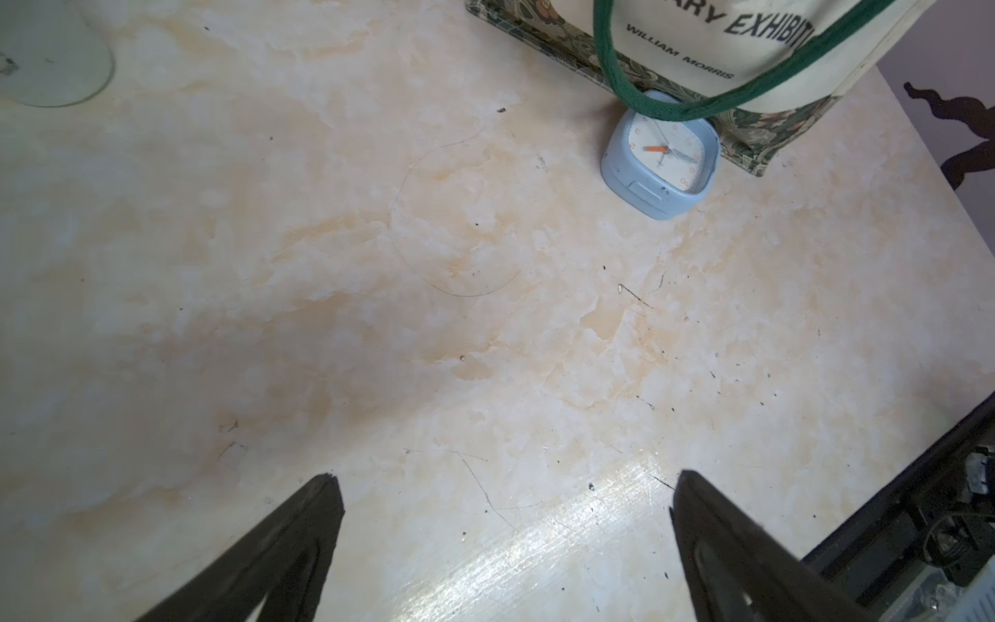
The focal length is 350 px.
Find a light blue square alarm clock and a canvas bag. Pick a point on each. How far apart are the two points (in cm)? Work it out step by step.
Light blue square alarm clock: pixel (661, 156), depth ~ 30.0 cm
Canvas bag: pixel (692, 48), depth ~ 24.4 cm
Offset across the image ~ 5.0 cm
Depth offset = 30.0 - 24.4 = 5.6 cm
Distance = sqrt(offset across the image**2 + depth offset**2) = sqrt(5.0**2 + 5.6**2) = 7.5 cm
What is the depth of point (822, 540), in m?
0.278
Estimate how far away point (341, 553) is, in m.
0.202
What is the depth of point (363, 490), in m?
0.212
